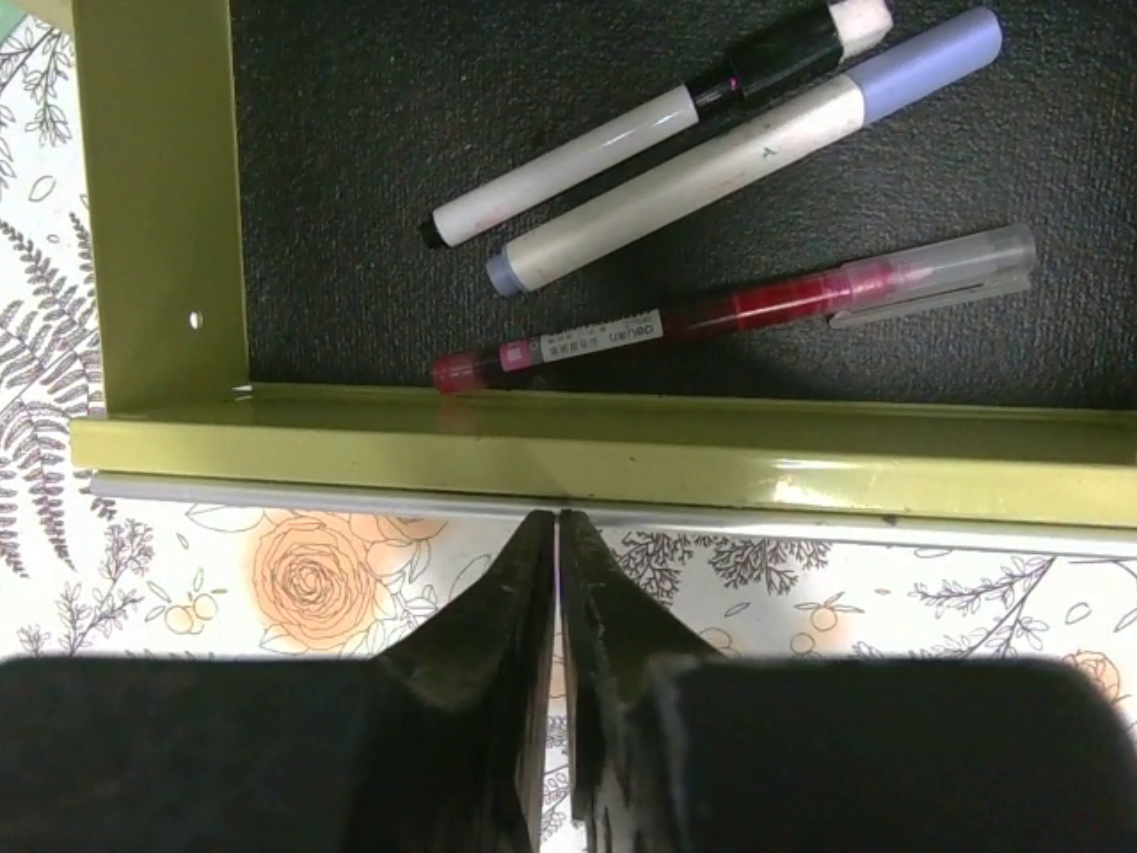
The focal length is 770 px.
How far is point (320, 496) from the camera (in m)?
0.154
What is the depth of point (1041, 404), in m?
0.183
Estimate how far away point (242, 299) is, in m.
0.207
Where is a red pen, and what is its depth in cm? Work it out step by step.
Position in the image: (974, 267)
Edges: (436, 384), (1035, 253)
Span in the image = √((1035 − 436)² + (384 − 253)²) = 613 px
Physical span ≈ 14.2 cm
Distance = focal length × physical span / span in the image = 770 × 14.2 / 613 = 17.8 cm
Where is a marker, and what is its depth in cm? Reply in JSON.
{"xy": [800, 36], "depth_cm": 16.6}
